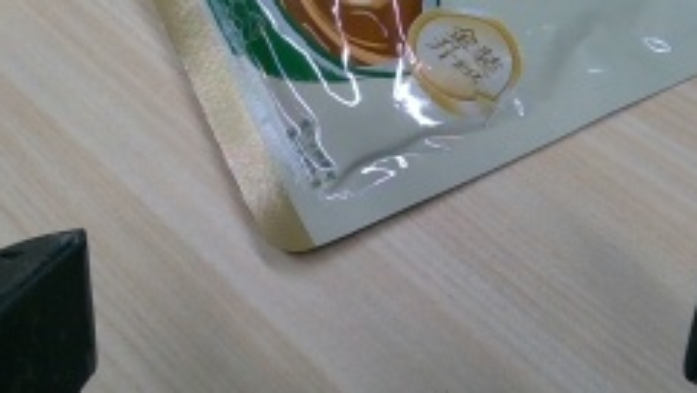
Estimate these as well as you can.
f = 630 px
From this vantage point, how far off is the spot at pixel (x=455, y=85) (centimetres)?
The camera is 15.7 centimetres from the spot at pixel (x=455, y=85).

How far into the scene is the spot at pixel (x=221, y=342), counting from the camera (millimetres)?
The depth is 129 millimetres.

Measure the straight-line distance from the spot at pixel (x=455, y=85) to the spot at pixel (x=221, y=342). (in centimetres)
Looks like 8.3 centimetres.

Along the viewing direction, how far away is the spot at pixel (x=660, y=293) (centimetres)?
13.9 centimetres, roughly.

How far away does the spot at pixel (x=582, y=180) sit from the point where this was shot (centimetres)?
The spot at pixel (x=582, y=180) sits about 15.2 centimetres away.

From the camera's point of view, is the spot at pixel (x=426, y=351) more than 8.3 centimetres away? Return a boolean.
True

